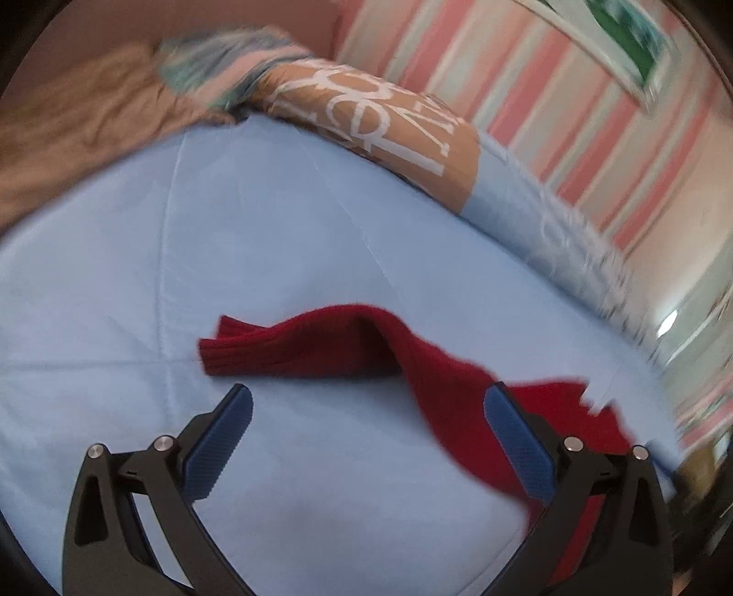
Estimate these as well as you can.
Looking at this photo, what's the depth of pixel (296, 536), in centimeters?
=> 12.7 cm
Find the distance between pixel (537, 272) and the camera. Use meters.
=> 0.597 m
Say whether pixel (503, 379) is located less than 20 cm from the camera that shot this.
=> no
